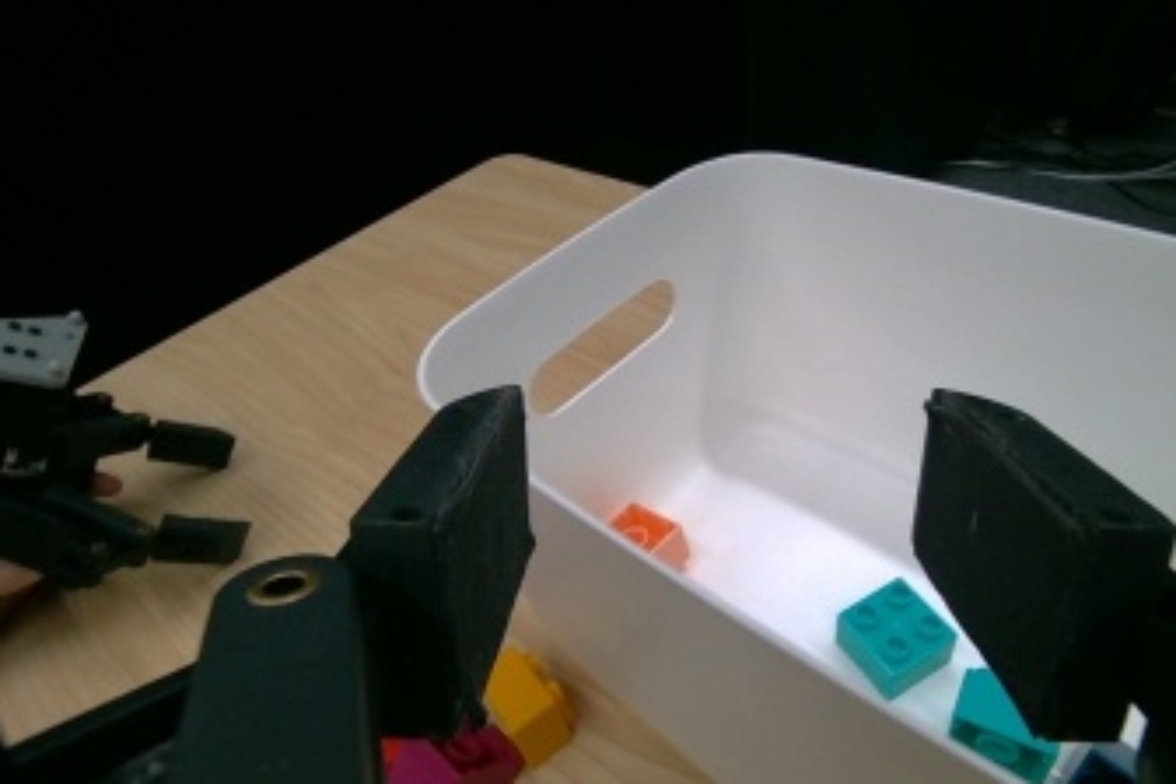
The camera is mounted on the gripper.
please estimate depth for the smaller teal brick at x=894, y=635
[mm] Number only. 278
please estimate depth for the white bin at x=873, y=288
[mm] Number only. 311
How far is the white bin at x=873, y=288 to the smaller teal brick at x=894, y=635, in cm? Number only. 13.7
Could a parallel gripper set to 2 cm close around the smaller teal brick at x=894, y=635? No.
